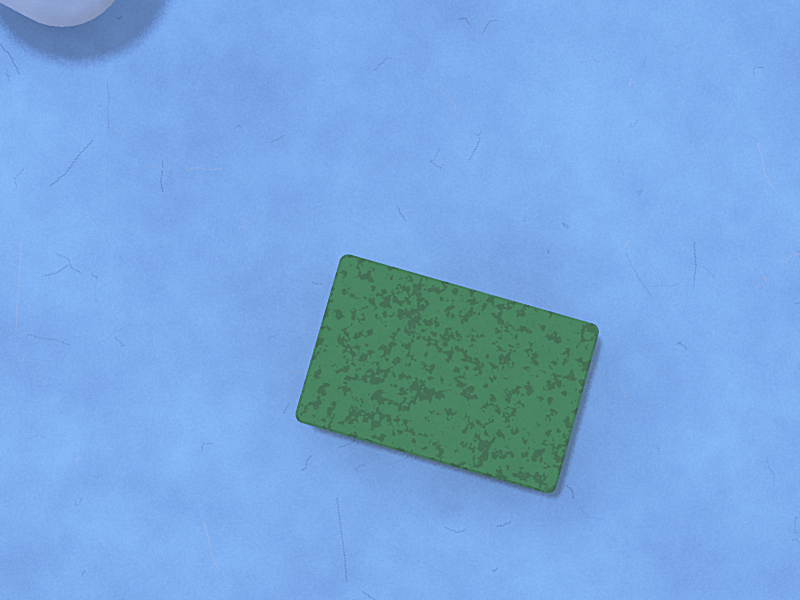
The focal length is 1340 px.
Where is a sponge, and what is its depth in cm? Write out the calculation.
Position in the image: (447, 373)
Endpoints: (318, 336), (577, 410)
Size in the image = √((577 - 318)² + (410 - 336)²) = 269 px
Actual size ≈ 10.3 cm
Depth = focal length · actual size / size in the image = 1340 · 10.3 / 269 = 51.3 cm
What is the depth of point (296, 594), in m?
0.54
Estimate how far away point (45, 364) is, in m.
0.55
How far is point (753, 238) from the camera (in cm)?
54.7
